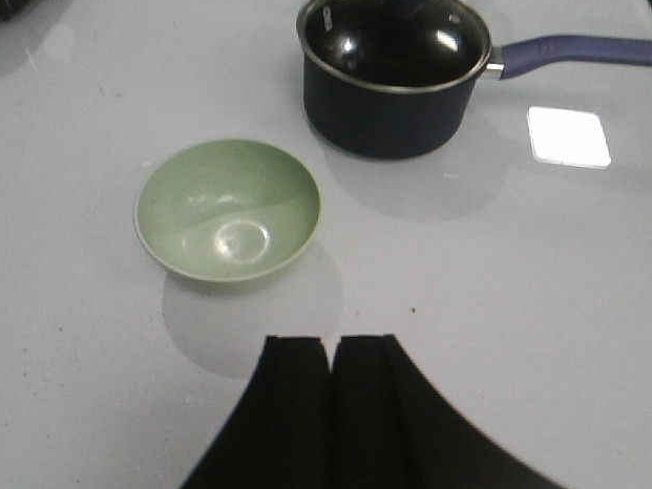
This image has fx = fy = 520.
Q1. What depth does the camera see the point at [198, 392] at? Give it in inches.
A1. 13.9 in

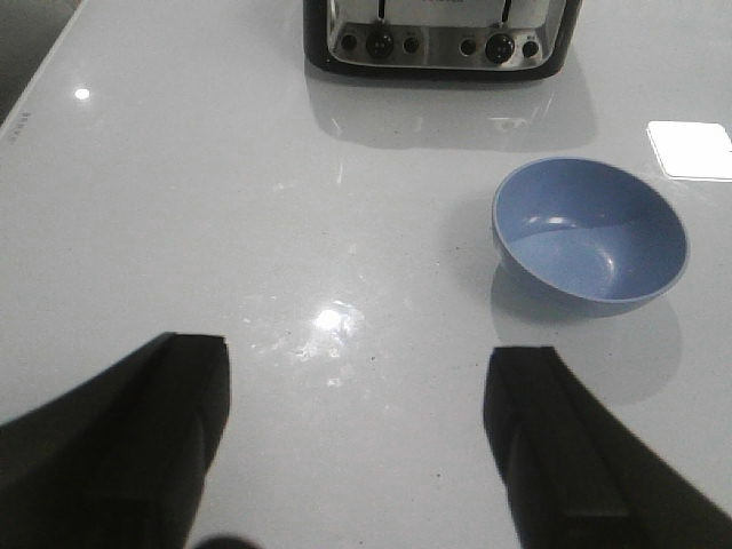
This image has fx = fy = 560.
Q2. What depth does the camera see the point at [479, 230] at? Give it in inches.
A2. 18.4 in

